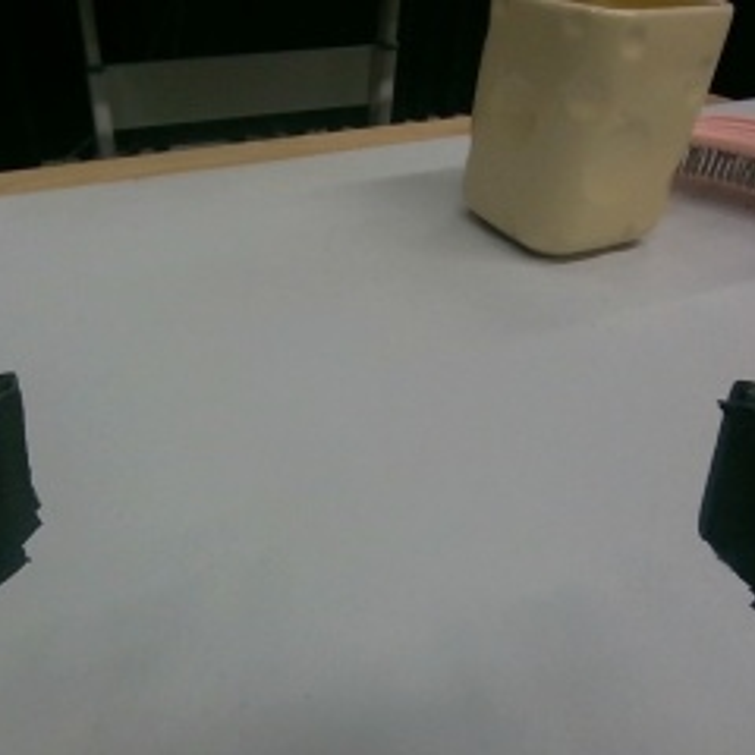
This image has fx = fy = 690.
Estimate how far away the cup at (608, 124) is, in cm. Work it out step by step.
True span ≈ 10.0 cm
Edges: (473, 108), (691, 135)
Apparent span = √((691 − 473)² + (135 − 108)²) = 220 px
Depth = focal length × true span ÷ apparent span = 690 × 10.0 ÷ 220 = 31.4 cm
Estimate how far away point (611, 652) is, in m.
0.168
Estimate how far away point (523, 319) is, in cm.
29.1
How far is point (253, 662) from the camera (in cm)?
16.4
